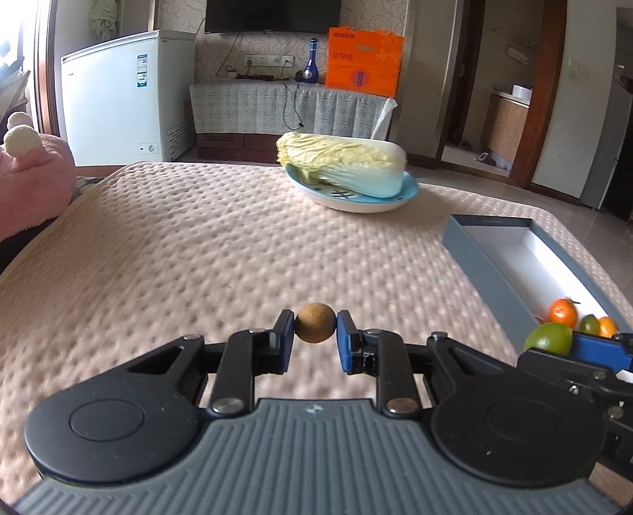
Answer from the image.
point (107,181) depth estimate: 0.41 metres
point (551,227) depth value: 0.45 metres
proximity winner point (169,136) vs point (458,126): Point (169,136)
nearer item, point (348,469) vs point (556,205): Point (348,469)
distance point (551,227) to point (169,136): 1.86 metres
